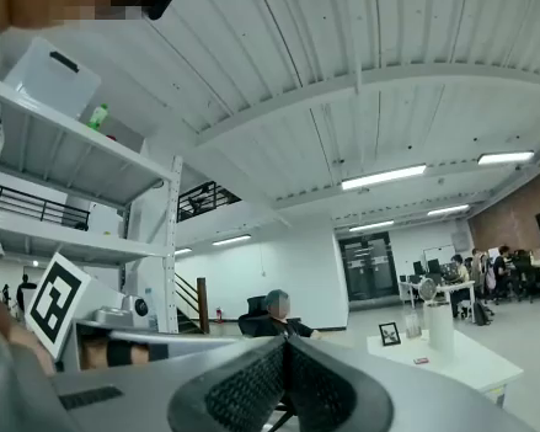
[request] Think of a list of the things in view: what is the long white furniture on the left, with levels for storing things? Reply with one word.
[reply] Shelves
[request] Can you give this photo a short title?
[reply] Gripper view of a bright workspace
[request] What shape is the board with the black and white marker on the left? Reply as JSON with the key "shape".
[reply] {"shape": "square"}
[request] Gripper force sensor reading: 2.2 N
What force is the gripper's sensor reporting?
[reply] The gripper's force sensor is reporting 2.2 N.
[request] Which is farther away in this picture, the point at (440, 323) or the spot at (342, 153)? Reply in plain English.
[reply] When the point at (440, 323) and the spot at (342, 153) are compared by camera distance, the farther is the spot at (342, 153).
